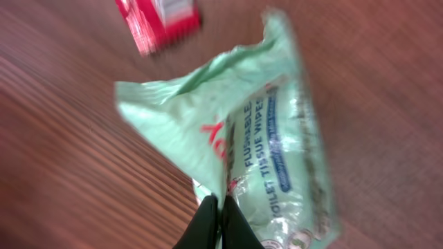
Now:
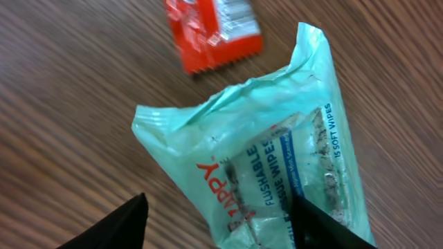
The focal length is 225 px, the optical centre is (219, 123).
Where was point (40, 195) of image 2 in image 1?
[62, 153]
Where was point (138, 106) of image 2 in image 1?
[117, 83]
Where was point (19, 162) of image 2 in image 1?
[46, 129]
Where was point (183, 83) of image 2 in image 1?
[145, 60]
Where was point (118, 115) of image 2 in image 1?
[102, 91]
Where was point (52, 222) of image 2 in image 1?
[73, 173]
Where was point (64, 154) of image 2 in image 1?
[72, 122]
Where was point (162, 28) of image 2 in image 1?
[122, 17]
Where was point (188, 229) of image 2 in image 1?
[168, 182]
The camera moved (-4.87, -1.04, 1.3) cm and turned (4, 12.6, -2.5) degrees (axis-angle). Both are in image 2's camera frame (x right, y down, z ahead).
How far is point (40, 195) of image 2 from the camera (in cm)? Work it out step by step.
Match in image 1: (62, 153)
Lens distortion: small
Corrected for the turn = (62, 153) rotated by (-4, -12.6, 2.5) degrees = (-31, 168)
Disparity in x = -31 - 40 = -71 px
Pixels from centre = -31 - 219 = -250 px
Depth = (focal length * move right - pixels from centre * move ahead) / disparity = (225 * (-4.87) - (-250) * 1.3) / (-71) = (-1095.75 - (-325)) / (-71) = -770.75 / (-71) = 10.9 cm
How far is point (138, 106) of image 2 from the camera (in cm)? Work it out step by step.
Match in image 1: (117, 83)
Lens distortion: small
Corrected for the turn = (117, 83) rotated by (-4, -12.6, 2.5) degrees = (53, 89)
Disparity in x = 53 - 138 = -85 px
Pixels from centre = 53 - 219 = -166 px
Depth = (focal length * move right - pixels from centre * move ahead) / disparity = (225 * (-4.87) - (-166) * 1.3) / (-85) = (-1095.75 - (-215.8)) / (-85) = -879.95 / (-85) = 10.4 cm
